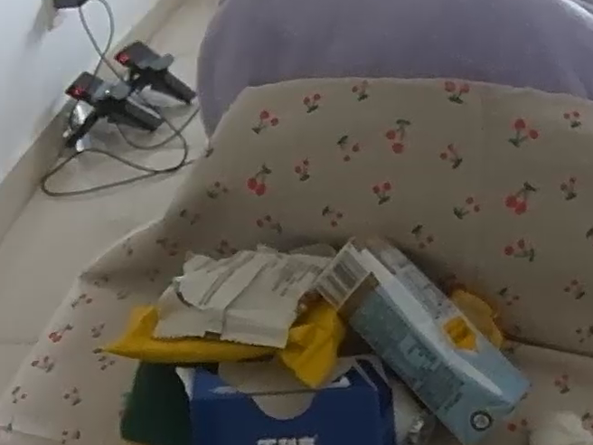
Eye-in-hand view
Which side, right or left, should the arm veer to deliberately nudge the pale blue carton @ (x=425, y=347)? Right
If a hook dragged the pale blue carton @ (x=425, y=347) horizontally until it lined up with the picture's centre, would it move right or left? Left
